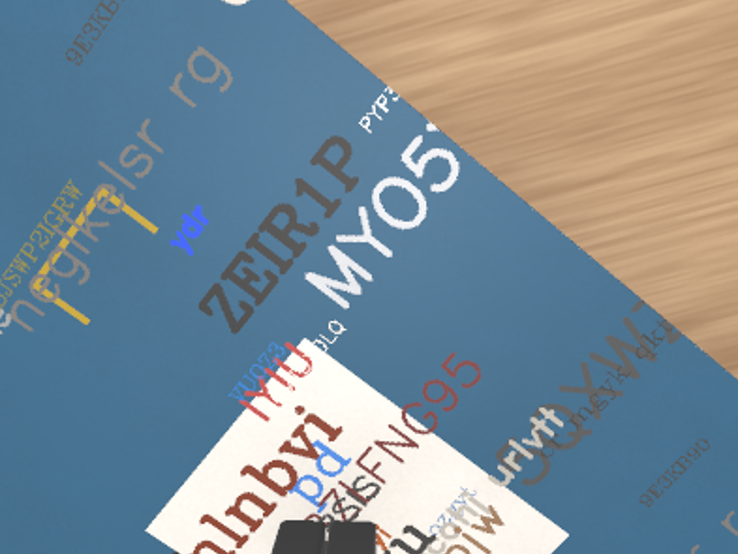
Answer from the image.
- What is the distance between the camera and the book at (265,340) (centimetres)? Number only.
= 14
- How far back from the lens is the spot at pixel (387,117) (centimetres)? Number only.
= 13
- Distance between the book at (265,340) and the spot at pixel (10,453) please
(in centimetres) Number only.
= 6
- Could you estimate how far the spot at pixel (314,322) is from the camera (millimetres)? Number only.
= 142
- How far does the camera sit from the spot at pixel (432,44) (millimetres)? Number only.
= 139
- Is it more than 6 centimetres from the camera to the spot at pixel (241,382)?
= Yes.
